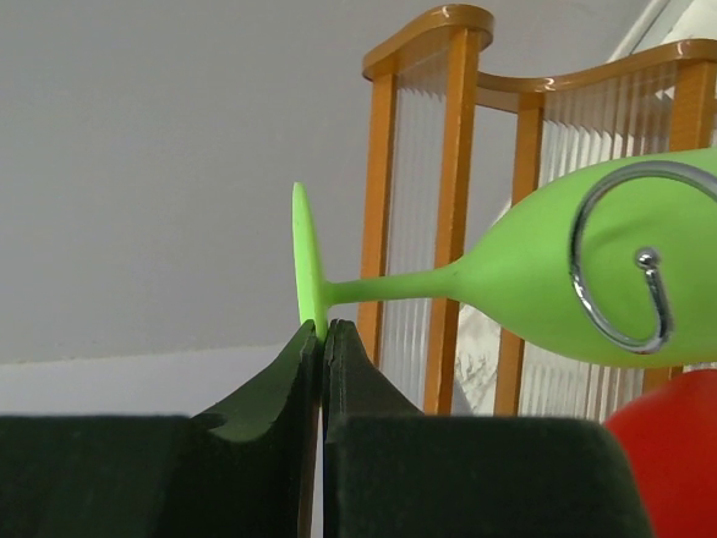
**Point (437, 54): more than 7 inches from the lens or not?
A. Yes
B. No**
A

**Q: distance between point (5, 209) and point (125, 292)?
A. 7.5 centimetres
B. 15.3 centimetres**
B

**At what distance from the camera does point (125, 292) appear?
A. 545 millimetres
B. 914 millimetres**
A

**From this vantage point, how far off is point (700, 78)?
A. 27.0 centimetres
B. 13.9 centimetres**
A

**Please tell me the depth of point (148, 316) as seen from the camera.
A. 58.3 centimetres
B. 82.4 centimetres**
A

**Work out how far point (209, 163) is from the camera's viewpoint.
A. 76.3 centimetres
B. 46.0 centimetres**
B

